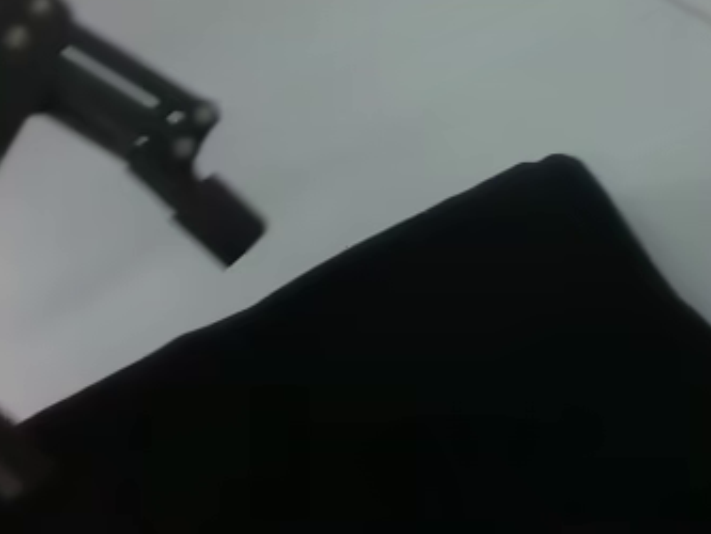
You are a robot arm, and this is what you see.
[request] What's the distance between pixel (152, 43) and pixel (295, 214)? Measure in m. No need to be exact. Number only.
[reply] 0.13
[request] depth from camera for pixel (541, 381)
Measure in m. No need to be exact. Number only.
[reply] 0.38
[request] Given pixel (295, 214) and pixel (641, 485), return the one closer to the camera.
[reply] pixel (641, 485)
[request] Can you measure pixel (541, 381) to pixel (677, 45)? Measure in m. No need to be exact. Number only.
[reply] 0.17
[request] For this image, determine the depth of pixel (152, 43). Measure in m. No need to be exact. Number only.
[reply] 0.55
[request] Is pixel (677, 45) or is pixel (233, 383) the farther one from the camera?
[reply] pixel (677, 45)
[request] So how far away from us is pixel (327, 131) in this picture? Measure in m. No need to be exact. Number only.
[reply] 0.49
